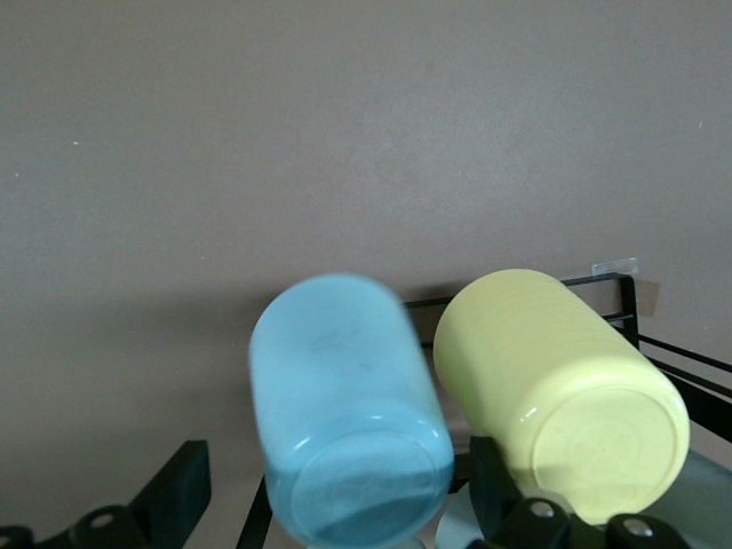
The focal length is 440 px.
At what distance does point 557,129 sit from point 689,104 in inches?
3.46

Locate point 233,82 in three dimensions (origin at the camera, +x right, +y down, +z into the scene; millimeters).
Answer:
(-82, -119, 267)

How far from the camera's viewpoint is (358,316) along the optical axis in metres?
0.177

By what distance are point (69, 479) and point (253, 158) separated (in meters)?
0.244

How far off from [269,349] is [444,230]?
0.154 m

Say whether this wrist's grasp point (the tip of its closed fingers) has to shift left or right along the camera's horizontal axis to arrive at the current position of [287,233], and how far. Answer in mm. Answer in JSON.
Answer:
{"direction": "left", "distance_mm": 41}

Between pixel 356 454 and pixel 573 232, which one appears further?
pixel 573 232

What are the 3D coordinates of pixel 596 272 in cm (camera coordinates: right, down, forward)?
(15.1, -0.4, 29.4)

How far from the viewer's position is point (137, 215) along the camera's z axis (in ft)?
0.897

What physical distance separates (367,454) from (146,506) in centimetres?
6.1

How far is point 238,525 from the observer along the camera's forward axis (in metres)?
0.300

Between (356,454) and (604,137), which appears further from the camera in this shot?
(604,137)

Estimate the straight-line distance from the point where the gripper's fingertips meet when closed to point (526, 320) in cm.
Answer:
8.4

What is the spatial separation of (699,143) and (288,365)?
0.301 m

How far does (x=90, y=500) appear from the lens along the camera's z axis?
0.961 feet

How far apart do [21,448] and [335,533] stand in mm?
261

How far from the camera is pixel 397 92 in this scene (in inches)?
10.75

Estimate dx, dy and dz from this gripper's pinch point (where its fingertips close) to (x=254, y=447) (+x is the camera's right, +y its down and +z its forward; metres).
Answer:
(-0.066, 0.050, 0.130)

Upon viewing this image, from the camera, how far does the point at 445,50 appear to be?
0.891ft

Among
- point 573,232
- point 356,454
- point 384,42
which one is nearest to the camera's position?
point 356,454

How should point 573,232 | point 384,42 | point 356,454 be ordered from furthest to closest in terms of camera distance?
point 573,232
point 384,42
point 356,454

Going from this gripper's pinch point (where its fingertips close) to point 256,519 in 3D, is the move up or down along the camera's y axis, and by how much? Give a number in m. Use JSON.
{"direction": "down", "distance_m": 0.032}

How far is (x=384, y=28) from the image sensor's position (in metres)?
0.268

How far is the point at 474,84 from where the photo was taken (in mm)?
275

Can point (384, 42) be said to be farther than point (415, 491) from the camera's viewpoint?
Yes

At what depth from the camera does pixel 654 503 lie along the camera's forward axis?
0.574 ft

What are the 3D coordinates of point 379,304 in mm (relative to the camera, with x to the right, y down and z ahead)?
(4, 11, 190)
